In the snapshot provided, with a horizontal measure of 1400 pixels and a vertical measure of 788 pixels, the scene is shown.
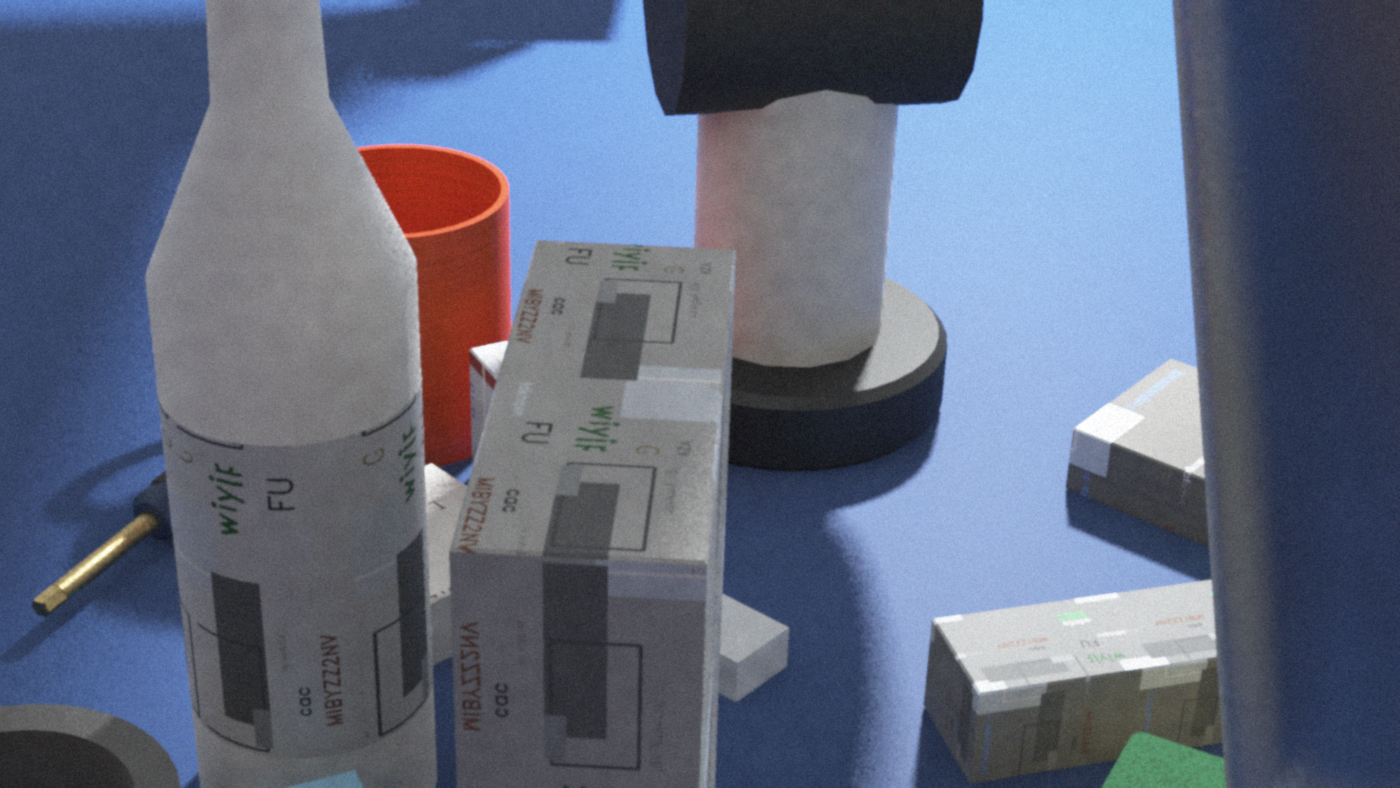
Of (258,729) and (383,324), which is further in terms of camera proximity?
(258,729)

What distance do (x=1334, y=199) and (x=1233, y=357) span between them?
4.3 cm

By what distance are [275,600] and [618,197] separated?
0.521 metres

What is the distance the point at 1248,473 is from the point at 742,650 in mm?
342

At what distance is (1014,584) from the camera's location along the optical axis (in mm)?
822

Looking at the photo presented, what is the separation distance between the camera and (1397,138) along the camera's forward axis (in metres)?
0.386

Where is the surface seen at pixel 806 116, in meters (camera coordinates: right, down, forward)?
(0.041, -0.107, 0.840)

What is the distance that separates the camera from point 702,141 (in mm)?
877

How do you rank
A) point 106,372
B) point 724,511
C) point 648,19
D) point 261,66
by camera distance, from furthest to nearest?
1. point 106,372
2. point 648,19
3. point 724,511
4. point 261,66

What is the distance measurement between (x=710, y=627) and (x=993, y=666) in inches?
7.95

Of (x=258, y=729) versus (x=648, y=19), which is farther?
(x=648, y=19)

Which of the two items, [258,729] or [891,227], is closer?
[258,729]

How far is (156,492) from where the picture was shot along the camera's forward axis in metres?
0.821

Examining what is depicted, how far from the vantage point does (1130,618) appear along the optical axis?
739 millimetres

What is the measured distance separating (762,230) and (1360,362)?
0.475 meters

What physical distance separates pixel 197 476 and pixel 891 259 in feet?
1.682

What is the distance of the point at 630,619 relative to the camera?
1.591ft

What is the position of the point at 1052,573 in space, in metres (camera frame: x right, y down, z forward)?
(0.134, 0.068, 0.829)

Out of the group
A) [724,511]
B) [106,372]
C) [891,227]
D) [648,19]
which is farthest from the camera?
[891,227]

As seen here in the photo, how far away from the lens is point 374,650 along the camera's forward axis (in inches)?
25.62

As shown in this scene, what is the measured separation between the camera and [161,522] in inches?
32.33

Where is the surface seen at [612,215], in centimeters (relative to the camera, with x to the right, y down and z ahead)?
(-4.4, -9.0, 110.0)

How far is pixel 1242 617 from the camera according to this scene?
44.9 cm
